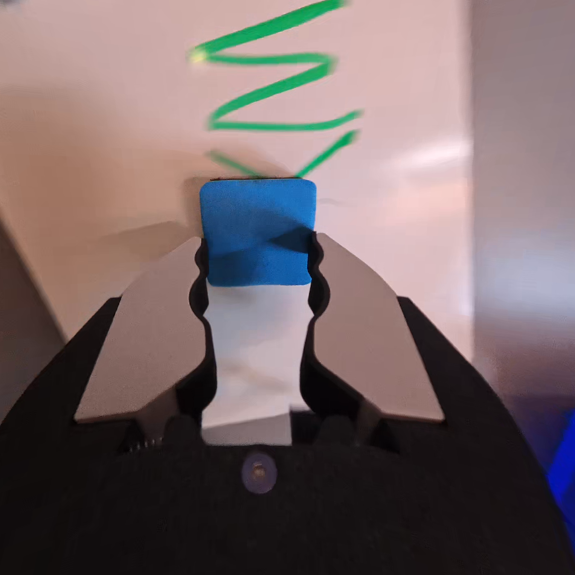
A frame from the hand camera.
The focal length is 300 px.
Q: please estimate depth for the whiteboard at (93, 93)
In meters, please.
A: 0.119 metres
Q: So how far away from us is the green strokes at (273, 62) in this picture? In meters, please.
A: 0.122 metres
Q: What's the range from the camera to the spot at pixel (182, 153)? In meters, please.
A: 0.133 metres
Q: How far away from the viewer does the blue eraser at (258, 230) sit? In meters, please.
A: 0.131 metres
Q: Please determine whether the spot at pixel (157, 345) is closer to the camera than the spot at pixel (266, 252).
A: Yes
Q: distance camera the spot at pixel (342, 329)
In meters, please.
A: 0.084 metres
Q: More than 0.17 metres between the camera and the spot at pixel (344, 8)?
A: No
